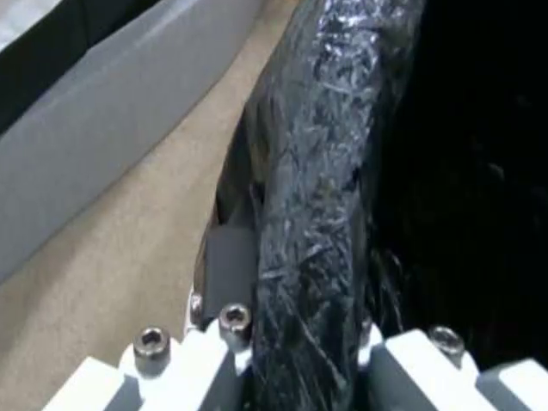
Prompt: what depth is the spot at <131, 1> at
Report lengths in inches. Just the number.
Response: 27.2

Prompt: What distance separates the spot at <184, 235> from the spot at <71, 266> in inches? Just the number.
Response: 7.2

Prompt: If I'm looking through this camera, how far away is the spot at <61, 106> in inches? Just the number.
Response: 23.3

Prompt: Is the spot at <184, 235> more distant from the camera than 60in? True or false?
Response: False

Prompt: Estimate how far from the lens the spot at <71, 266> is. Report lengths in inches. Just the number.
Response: 24.8

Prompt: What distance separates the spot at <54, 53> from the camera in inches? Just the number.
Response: 22.5

